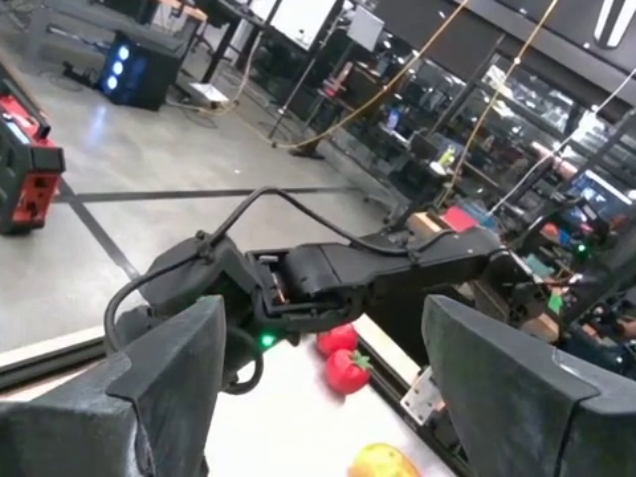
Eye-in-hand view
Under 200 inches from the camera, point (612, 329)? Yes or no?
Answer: yes
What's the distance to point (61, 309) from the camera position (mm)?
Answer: 1498 millimeters
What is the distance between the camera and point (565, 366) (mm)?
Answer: 70 millimeters
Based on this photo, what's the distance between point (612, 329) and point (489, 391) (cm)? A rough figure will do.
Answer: 264 centimeters
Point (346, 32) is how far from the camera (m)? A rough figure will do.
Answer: 4.45 meters
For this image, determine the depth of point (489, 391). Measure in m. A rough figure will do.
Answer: 0.08 meters
